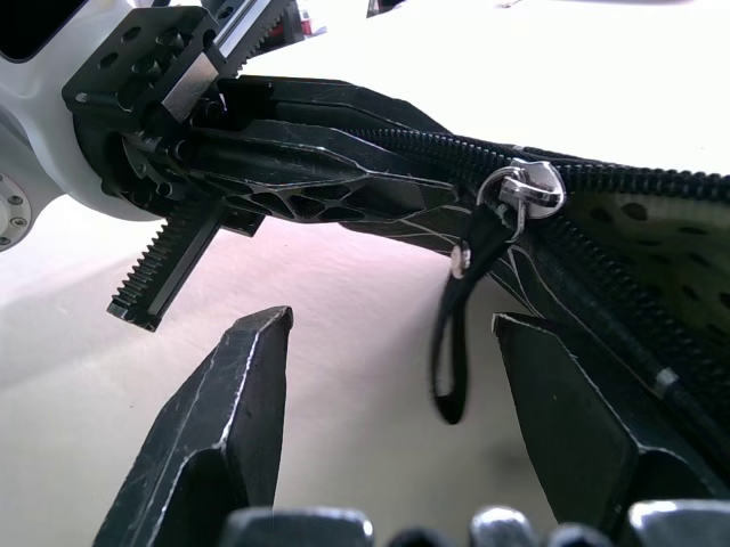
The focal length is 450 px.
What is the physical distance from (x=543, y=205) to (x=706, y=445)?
4.3 centimetres

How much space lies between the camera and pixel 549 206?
7.9cm

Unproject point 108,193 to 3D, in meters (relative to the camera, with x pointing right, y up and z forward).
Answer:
(-0.069, 0.022, 0.123)

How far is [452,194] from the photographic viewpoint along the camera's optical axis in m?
0.087

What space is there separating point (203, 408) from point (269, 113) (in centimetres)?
7.2

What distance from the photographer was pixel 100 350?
21.0cm

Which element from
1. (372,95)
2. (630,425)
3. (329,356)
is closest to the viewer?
(630,425)

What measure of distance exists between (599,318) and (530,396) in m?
0.023

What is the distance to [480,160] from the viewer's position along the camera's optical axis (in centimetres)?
8.2

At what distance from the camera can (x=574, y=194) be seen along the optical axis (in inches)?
3.13

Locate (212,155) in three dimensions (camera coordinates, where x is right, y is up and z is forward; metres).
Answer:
(-0.035, 0.028, 0.107)

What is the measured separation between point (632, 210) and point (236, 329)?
0.072m

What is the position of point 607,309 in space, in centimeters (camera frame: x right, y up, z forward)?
(4.1, -0.6, 7.4)

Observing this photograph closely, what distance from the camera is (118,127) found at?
0.101 m

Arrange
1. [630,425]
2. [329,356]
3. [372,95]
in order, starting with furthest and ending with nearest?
[329,356] > [372,95] > [630,425]

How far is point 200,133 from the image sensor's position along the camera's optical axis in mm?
107

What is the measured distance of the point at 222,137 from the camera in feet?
0.342

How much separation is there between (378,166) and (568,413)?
0.182 feet

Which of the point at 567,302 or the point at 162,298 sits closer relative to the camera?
the point at 567,302

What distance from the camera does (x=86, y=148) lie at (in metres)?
0.114

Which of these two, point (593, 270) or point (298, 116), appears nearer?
point (593, 270)

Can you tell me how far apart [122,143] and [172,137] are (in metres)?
0.017

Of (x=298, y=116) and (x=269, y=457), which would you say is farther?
(x=298, y=116)
